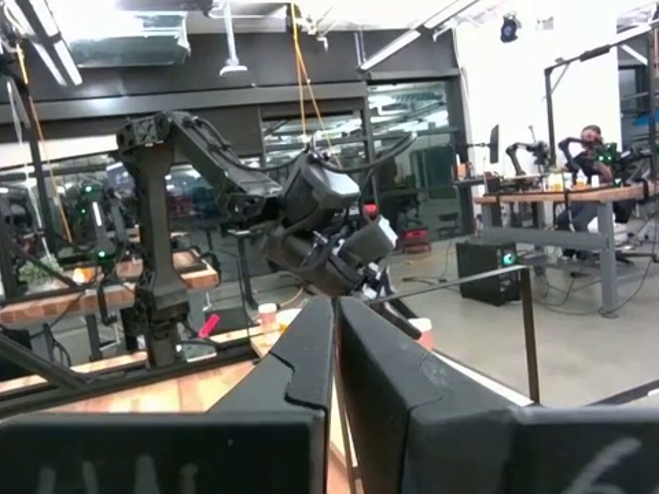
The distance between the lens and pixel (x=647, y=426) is 0.04 meters.
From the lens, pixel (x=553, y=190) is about 3.13 meters away.
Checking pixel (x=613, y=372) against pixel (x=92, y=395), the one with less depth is pixel (x=92, y=395).
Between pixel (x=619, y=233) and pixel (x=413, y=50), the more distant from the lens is pixel (x=413, y=50).
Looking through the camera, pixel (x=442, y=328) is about 3.01 meters away.
